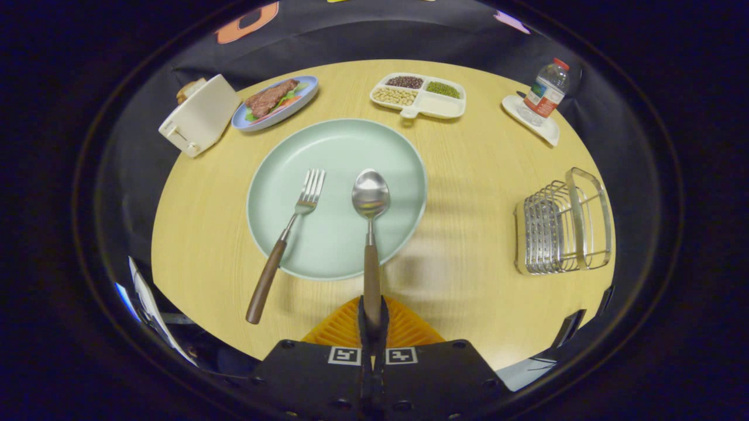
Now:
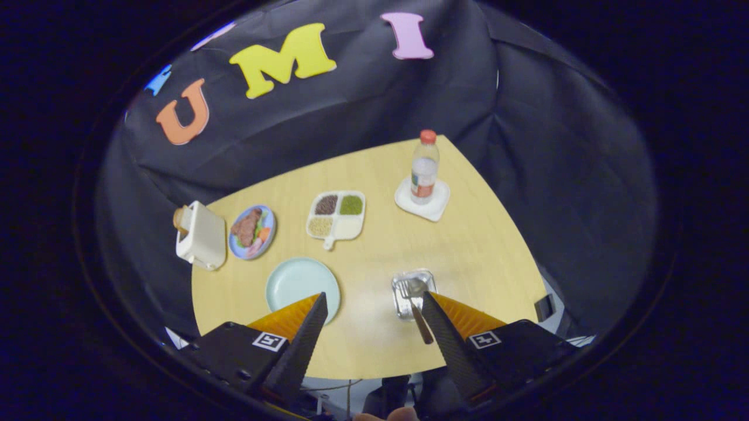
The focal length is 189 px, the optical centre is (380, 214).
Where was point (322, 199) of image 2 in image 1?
[399, 77]
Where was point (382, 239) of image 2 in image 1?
[492, 136]
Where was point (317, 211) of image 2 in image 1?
[390, 84]
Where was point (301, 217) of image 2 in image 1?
[360, 87]
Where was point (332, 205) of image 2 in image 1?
[414, 83]
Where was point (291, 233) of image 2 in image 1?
[339, 102]
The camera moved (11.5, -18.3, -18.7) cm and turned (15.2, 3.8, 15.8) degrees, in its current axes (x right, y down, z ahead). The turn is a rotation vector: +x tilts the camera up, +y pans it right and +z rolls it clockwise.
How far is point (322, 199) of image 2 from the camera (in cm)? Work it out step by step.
Same point in image 1: (399, 77)
Lens distortion: too large to triangulate
Depth by eye ≈ 54.6 cm
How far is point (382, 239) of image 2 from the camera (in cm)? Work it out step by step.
Same point in image 1: (492, 136)
Lens distortion: too large to triangulate
Depth by eye ≈ 46.0 cm
